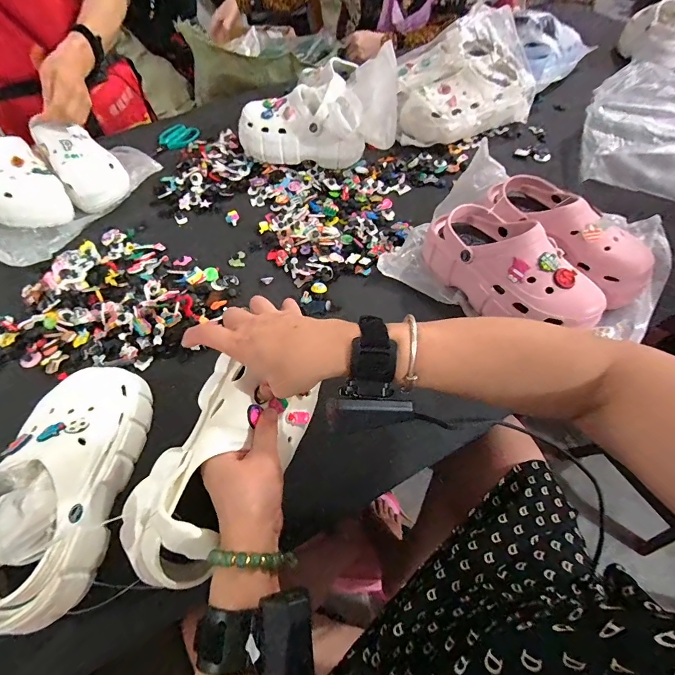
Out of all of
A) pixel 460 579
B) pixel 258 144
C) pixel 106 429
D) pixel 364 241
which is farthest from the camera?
pixel 258 144

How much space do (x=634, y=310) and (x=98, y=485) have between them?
0.69m

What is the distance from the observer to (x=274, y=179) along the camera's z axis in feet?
2.36

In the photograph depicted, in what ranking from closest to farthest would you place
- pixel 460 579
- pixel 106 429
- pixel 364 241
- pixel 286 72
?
pixel 106 429 < pixel 460 579 < pixel 364 241 < pixel 286 72

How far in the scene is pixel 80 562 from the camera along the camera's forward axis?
34.5 centimetres

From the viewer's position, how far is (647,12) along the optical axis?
0.88 meters

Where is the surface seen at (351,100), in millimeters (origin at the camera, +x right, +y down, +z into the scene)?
(25, -415, 640)

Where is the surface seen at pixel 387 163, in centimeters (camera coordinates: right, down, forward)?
(10.2, -35.3, 74.2)

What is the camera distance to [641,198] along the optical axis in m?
0.68

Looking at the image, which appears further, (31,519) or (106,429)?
(106,429)

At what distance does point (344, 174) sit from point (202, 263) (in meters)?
0.33

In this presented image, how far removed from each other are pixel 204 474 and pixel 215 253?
1.386ft

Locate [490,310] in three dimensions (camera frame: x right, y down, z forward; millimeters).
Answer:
(212, -37, 506)

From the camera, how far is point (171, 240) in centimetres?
64.6

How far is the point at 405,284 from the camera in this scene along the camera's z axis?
1.838 feet

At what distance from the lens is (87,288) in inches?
22.69

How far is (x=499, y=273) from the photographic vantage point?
0.47 meters

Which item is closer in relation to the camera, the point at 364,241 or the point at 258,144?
the point at 364,241

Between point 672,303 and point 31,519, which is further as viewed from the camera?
point 672,303

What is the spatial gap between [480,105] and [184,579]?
0.90 meters

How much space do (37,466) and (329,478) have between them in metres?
0.70

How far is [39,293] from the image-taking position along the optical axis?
0.58 metres

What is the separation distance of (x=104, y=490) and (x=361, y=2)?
1.41 m
